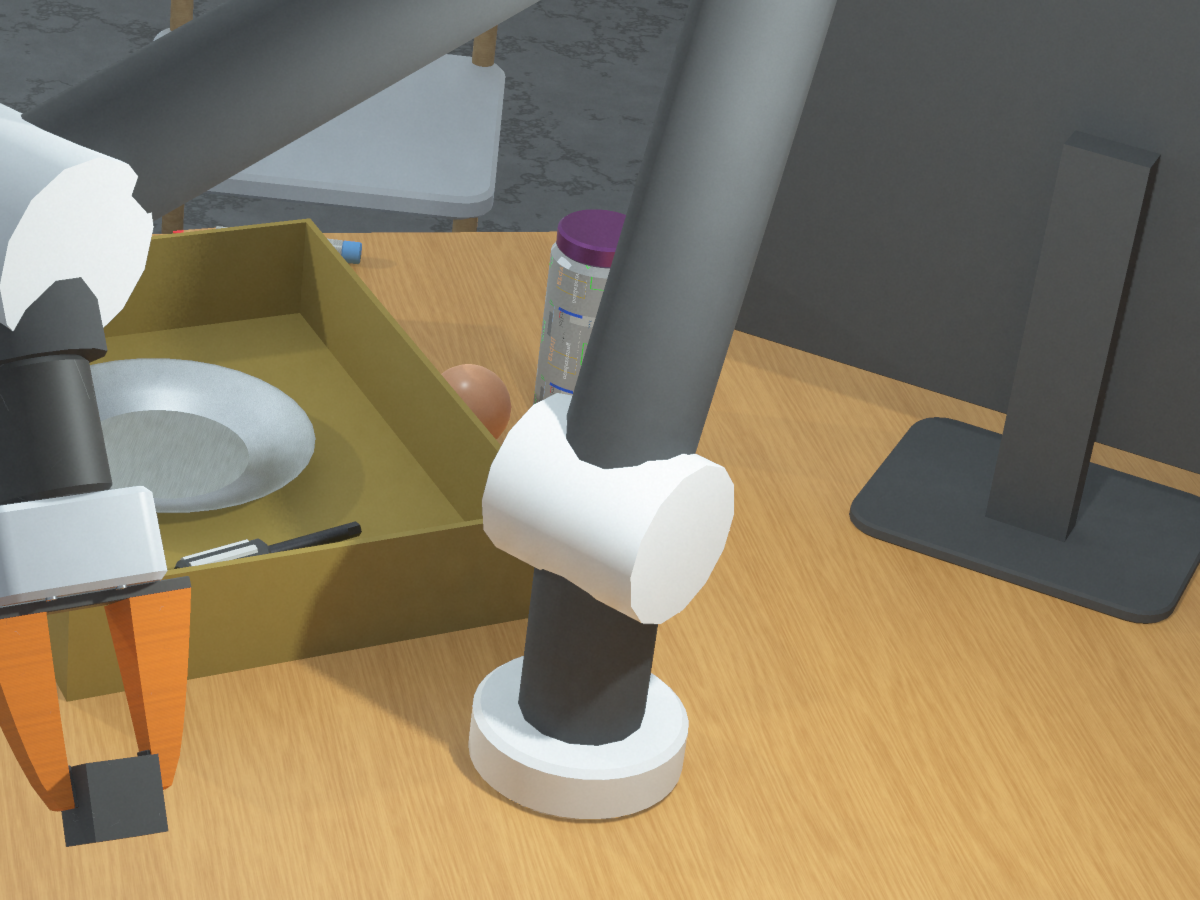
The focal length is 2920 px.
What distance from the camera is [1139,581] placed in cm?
187.2

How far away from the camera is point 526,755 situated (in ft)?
5.237

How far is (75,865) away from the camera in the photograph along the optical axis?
1.527 metres

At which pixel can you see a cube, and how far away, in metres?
(116,801), 1.291 metres

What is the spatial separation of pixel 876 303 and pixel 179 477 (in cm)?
46.8

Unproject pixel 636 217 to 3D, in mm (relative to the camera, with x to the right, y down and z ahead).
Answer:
(19, -120, 1510)

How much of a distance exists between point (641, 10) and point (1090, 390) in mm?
3360

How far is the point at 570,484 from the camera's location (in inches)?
60.40

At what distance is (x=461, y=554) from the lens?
172.5 cm

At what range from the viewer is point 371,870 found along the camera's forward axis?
1.551 m

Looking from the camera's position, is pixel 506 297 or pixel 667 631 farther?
pixel 506 297

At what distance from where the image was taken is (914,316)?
6.263 feet

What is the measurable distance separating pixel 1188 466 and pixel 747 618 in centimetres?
31.0

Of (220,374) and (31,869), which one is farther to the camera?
(220,374)

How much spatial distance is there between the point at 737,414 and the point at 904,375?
0.466 feet

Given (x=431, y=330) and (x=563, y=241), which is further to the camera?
(x=431, y=330)

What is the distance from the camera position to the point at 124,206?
4.324 ft

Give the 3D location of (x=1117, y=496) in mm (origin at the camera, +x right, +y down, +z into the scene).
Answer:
(348, 31, 1963)
